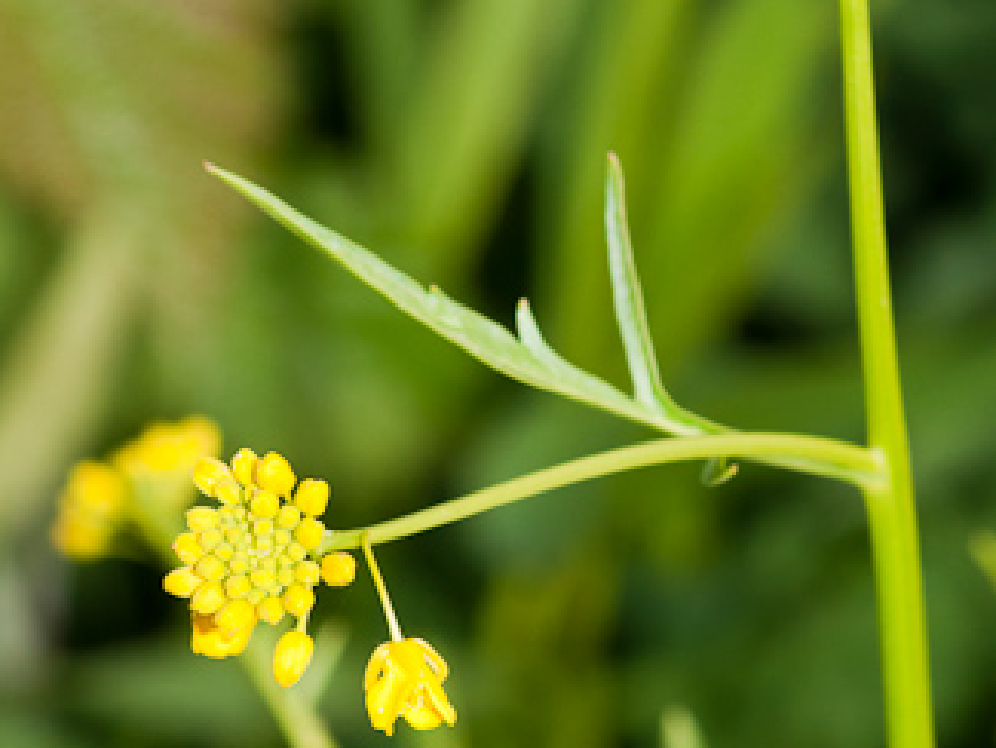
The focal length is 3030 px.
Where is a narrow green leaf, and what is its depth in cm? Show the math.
Pixel: (464, 323)
Opposite edges: (212, 170), (697, 433)
Apparent size = √((697 - 212)² + (433 - 170)²) = 552 px
Physical size ≈ 2.6 cm
Depth = focal length × physical size / apparent size = 3030 × 2.6 / 552 = 14.3 cm
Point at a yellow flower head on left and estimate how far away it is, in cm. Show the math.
Pixel: (255, 559)
Opposite edges: (255, 455), (277, 679)
Apparent size = √((277 - 255)² + (679 - 455)²) = 225 px
Physical size ≈ 1.1 cm
Depth = focal length × physical size / apparent size = 3030 × 1.1 / 225 = 14.8 cm
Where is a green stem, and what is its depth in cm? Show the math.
Pixel: (623, 461)
Opposite edges: (323, 541), (868, 449)
Apparent size = √((868 - 323)² + (541 - 449)²) = 553 px
Physical size ≈ 2.7 cm
Depth = focal length × physical size / apparent size = 3030 × 2.7 / 553 = 14.8 cm
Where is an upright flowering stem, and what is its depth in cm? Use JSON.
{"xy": [902, 688], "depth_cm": 15.3}
